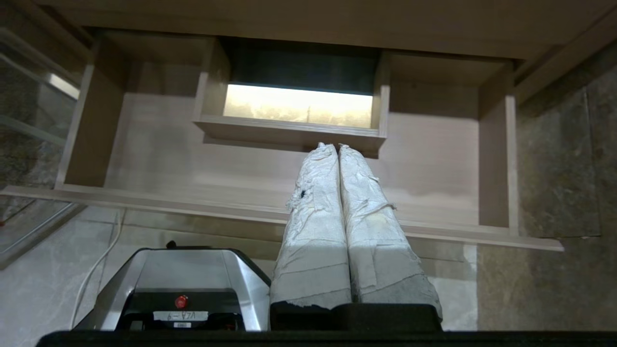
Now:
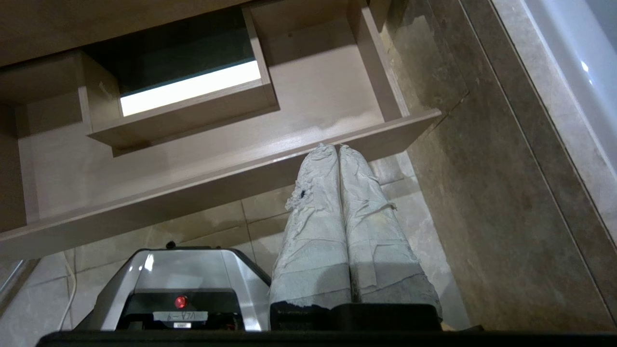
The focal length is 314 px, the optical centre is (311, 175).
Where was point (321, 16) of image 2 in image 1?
[455, 80]
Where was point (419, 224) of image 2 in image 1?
[462, 314]
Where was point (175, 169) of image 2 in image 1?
[255, 177]
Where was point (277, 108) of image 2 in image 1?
[375, 156]
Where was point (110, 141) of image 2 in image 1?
[207, 129]
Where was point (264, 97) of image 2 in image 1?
[369, 144]
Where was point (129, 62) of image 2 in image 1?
[248, 53]
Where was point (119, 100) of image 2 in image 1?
[227, 86]
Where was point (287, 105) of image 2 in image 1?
[385, 156]
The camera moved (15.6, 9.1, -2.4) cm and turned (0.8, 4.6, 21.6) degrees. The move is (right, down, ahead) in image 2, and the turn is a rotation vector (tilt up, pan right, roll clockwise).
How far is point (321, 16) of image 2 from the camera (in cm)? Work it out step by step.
In image 1: (455, 80)
Lens distortion: small
Without the rotation = (455, 80) rotated by (-0.8, -4.6, -21.6) degrees = (383, 47)
Parallax in x = 383 - 321 = 62 px
Pixels from centre = 383 - 311 = 72 px
Depth = (focal length * move right - pixels from centre * move ahead) / parallax = (314 * 15.6 - 72 * (-2.4)) / 62 = (4898.4 - (-172.8)) / 62 = 5071.2 / 62 = 81.8 cm
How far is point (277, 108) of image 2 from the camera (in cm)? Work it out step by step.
In image 1: (375, 156)
Lens distortion: small
Without the rotation = (375, 156) rotated by (-0.8, -4.6, -21.6) degrees = (339, 143)
Parallax in x = 339 - 277 = 62 px
Pixels from centre = 339 - 311 = 28 px
Depth = (focal length * move right - pixels from centre * move ahead) / parallax = (314 * 15.6 - 28 * (-2.4)) / 62 = (4898.4 - (-67.2)) / 62 = 4965.6 / 62 = 80.1 cm
